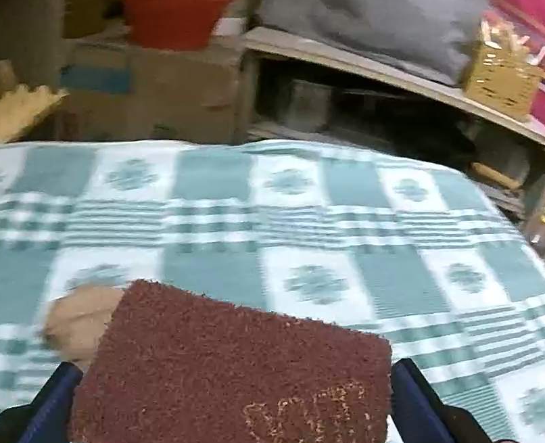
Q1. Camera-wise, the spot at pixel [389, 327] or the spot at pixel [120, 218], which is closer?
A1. spot at pixel [389, 327]

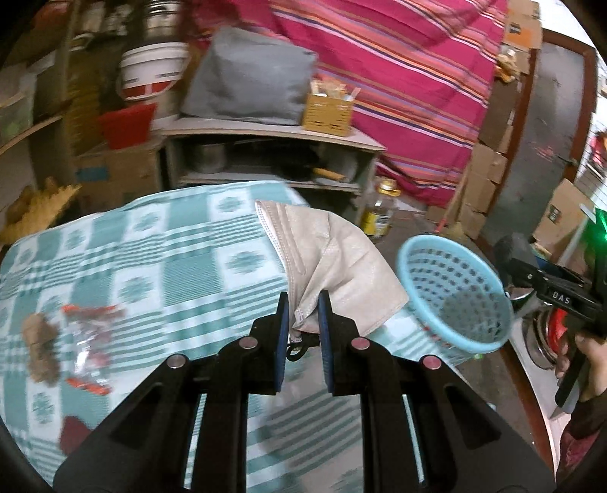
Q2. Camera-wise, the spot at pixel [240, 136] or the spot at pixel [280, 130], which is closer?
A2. spot at pixel [280, 130]

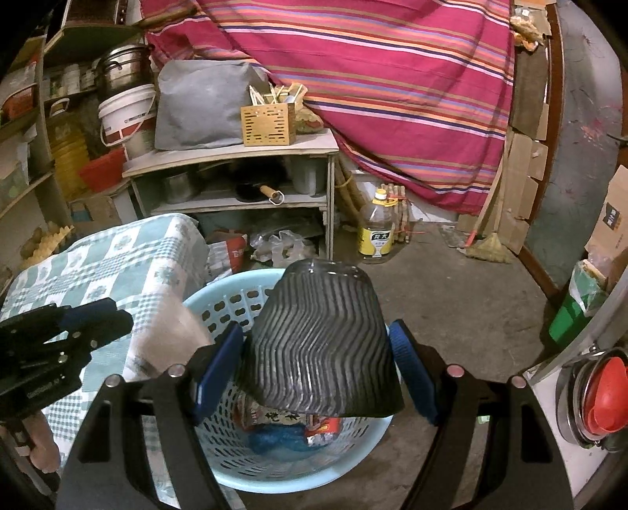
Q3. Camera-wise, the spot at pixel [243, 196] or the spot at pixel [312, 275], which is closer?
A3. spot at pixel [312, 275]

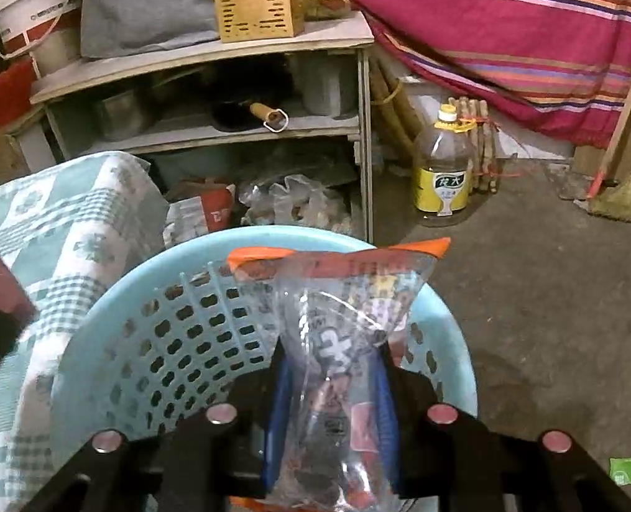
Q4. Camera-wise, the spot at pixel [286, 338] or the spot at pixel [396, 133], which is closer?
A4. spot at pixel [286, 338]

